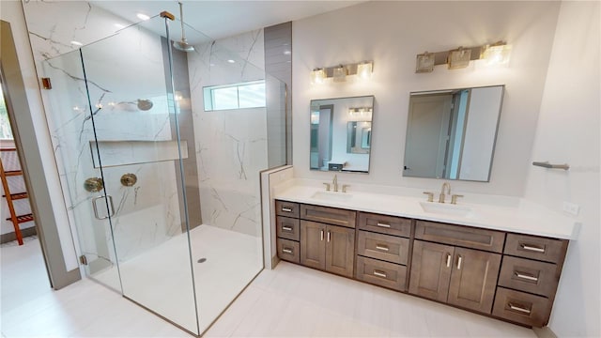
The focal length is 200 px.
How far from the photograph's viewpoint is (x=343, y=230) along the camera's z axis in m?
1.95

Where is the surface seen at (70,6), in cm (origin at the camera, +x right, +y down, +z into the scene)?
(-219, -156, 187)

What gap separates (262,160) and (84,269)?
222 cm

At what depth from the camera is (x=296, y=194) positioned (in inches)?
88.3

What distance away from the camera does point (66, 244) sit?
1.95 m

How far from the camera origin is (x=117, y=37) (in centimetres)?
216

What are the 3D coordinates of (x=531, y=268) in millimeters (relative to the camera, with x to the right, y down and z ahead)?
(1665, 713, 1410)

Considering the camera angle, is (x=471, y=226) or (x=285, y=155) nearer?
(x=471, y=226)

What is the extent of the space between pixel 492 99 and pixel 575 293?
4.98 ft

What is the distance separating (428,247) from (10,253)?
483cm

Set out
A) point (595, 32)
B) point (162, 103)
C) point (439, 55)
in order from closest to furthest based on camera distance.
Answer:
1. point (595, 32)
2. point (439, 55)
3. point (162, 103)

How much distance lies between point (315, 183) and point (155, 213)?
2.13 m

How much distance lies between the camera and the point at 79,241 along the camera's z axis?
2033mm

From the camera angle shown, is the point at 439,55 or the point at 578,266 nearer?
the point at 578,266

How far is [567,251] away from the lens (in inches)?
52.5

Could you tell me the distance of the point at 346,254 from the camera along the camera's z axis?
6.48ft

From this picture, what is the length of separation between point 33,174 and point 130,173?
69cm

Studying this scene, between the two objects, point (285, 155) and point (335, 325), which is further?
point (285, 155)

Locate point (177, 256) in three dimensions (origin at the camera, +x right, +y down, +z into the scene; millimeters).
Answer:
(-1484, 1063, 2373)

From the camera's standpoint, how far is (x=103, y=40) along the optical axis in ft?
6.53

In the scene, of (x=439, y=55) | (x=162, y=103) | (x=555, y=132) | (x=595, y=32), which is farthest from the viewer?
(x=162, y=103)

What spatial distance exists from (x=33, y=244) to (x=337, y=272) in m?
4.13

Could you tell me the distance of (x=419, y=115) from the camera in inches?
78.2
